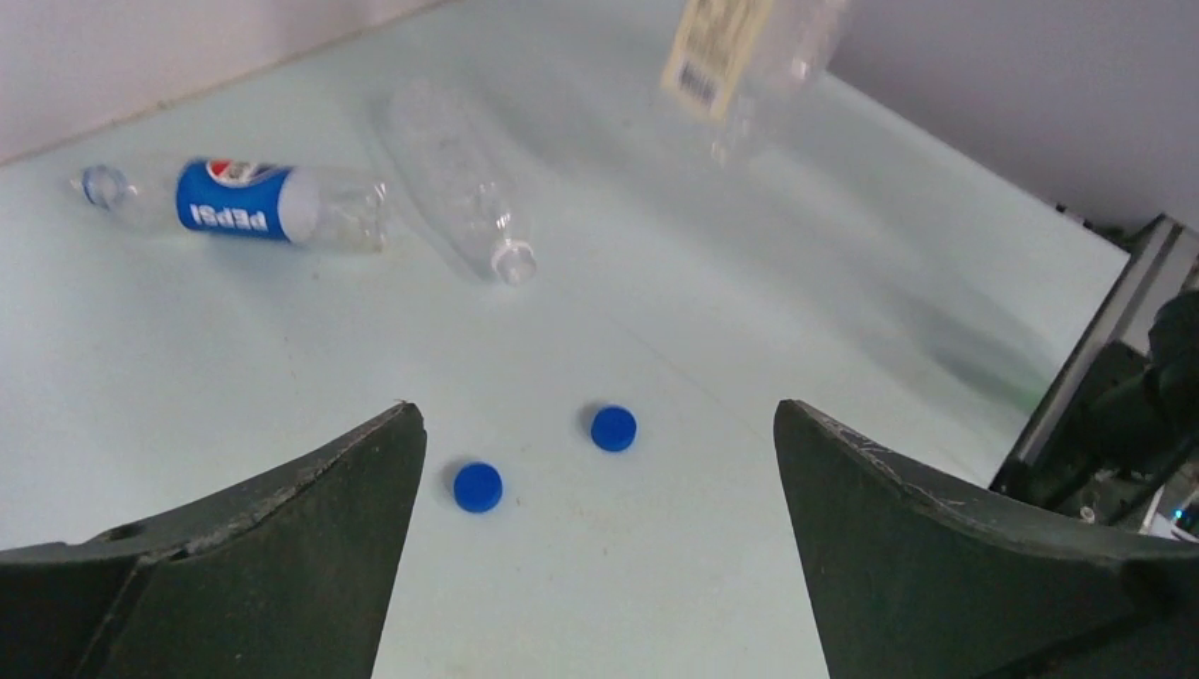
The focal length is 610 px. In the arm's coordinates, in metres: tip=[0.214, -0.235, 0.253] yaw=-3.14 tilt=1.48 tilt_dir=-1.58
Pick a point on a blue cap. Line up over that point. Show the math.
Blue cap: pixel (477, 481)
Where the gripper would land: (551, 608)
Error right in the image ≈ -0.050 m
Error up in the image ≈ 0.070 m
Image right, in the arm's axes = (cos(yaw), sin(yaw)) = (cos(-3.14), sin(-3.14)) = (-1.000, -0.002)
Image up, in the arm's axes = (-sin(yaw), cos(yaw)) = (0.002, -1.000)
Move = error right · image right + error up · image up = -0.050 · (-1.000, -0.002) + 0.070 · (0.002, -1.000) = (0.050, -0.070) m
Target = tip + move = (0.214, -0.235) + (0.050, -0.070) = (0.264, -0.305) m
Length of the move = √(0.050² + (-0.070)²) = 0.086 m
Lined up already (within 0.02 m)? 0.086 ≥ 0.02, so no
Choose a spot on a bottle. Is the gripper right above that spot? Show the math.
Bottle: pixel (306, 205)
Where the gripper would land: (551, 608)
Error right in the image ≈ -0.193 m
Error up in the image ≈ 0.257 m
Image right, in the arm's axes = (cos(yaw), sin(yaw)) = (cos(-3.14), sin(-3.14)) = (-1.000, -0.002)
Image up, in the arm's axes = (-sin(yaw), cos(yaw)) = (0.002, -1.000)
Move = error right · image right + error up · image up = -0.193 · (-1.000, -0.002) + 0.257 · (0.002, -1.000) = (0.194, -0.257) m
Target = tip + move = (0.214, -0.235) + (0.194, -0.257) = (0.408, -0.492) m
Length of the move = √(0.194² + (-0.257)²) = 0.322 m
Lined up (within 0.02 m)? 0.322 ≥ 0.02, so no
